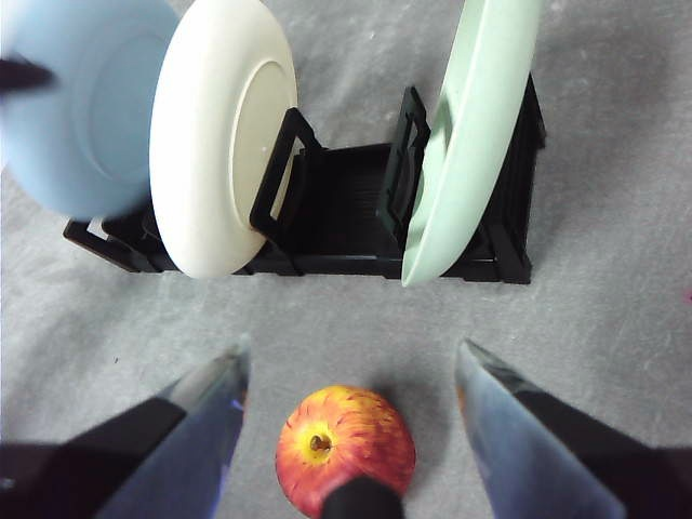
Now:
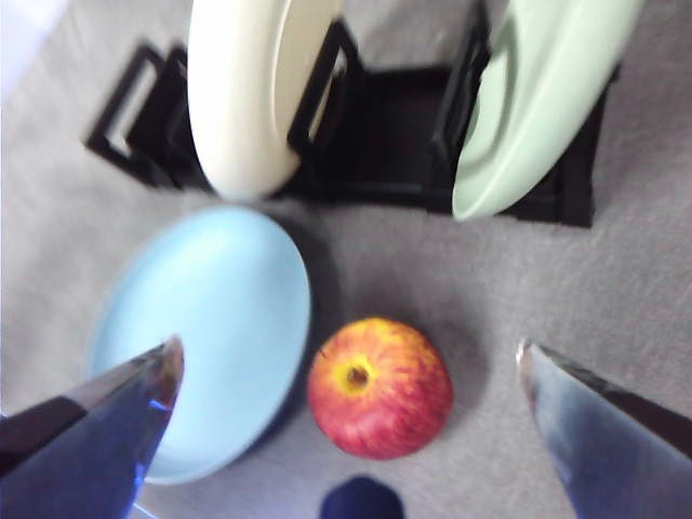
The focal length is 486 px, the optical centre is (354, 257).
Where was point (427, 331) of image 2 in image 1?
[389, 393]
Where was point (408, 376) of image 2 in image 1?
[365, 440]
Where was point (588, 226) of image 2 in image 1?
[527, 282]
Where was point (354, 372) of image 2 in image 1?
[316, 440]
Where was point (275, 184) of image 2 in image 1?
[241, 262]
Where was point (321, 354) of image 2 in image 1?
[286, 424]
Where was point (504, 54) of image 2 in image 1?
[441, 131]
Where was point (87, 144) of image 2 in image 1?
[68, 235]
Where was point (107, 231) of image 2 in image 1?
[90, 315]
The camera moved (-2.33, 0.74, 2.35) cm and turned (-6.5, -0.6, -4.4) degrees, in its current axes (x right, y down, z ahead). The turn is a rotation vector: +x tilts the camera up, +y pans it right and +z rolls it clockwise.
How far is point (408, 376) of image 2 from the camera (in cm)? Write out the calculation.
Same point in image 1: (365, 440)
Lens distortion: small
Without the rotation = (365, 440) rotated by (6.5, 0.6, 4.4) degrees = (358, 380)
Disparity in x = 358 - 408 = -50 px
Pixels from centre = 358 - 354 = 4 px
Depth = (focal length · move right - pixels from centre · move ahead) / disparity = (486 · (-2.33) - 4 · 2.35) / (-50) = (-1132.38 - 9.4) / (-50) = -1141.78 / (-50) = 22.8 cm
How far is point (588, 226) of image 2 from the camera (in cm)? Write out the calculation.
Same point in image 1: (527, 282)
Lens distortion: small
Without the rotation = (527, 282) rotated by (6.5, 0.6, 4.4) degrees = (532, 240)
Disparity in x = 532 - 588 = -56 px
Pixels from centre = 532 - 354 = 178 px
Depth = (focal length · move right - pixels from centre · move ahead) / disparity = (486 · (-2.33) - 178 · 2.35) / (-56) = (-1132.38 - 418.3) / (-56) = -1550.68 / (-56) = 27.7 cm
